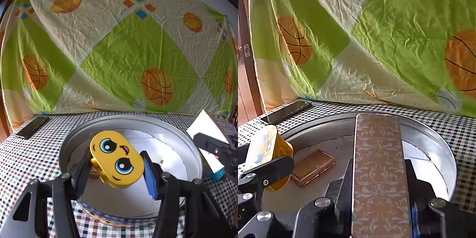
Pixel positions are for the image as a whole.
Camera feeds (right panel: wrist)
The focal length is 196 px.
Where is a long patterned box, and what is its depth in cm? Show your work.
Location: (380, 182)
Opposite edges: (353, 186), (408, 186)
Size in pixels = 408 - 353 = 55 px
Real size: about 2.4 cm
Distance from the camera = focal length * real size / size in pixels = 196 * 2.4 / 55 = 8.6 cm
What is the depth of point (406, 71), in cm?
45.4
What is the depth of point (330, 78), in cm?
55.4
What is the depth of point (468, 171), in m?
0.28
